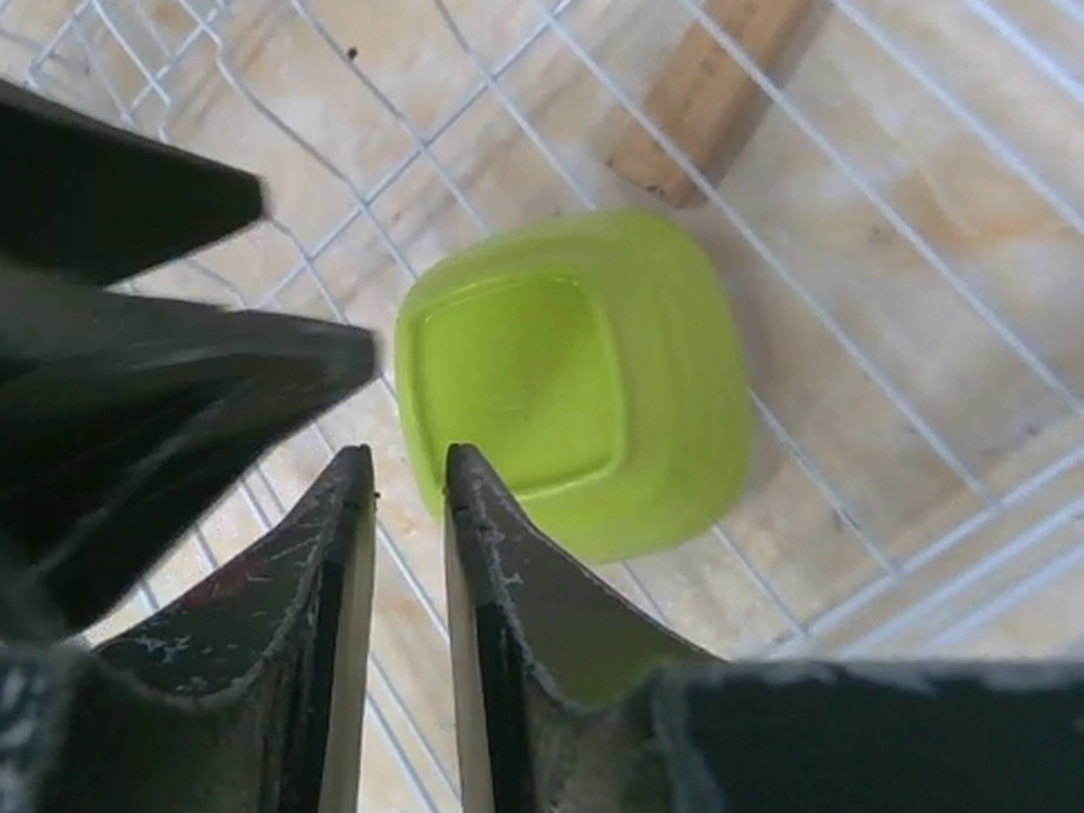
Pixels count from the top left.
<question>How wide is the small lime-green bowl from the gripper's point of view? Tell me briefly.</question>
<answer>0.095 m or so.</answer>
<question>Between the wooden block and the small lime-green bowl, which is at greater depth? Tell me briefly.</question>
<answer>Farther: the wooden block</answer>
